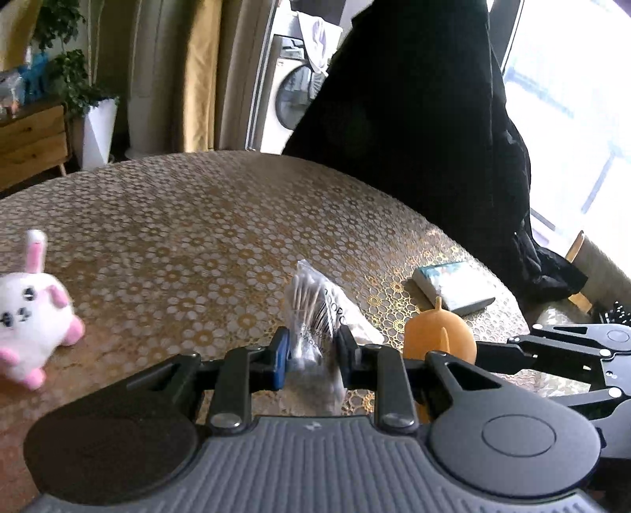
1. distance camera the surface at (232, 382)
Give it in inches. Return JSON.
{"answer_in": 3.1}
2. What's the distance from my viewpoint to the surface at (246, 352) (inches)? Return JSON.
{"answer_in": 3.9}
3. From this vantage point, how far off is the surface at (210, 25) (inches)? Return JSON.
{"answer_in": 40.7}
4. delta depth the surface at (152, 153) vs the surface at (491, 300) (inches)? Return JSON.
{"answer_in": 42.5}
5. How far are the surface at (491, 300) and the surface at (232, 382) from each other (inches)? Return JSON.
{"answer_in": 17.0}
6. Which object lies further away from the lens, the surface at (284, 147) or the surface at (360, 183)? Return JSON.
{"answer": "surface at (284, 147)"}
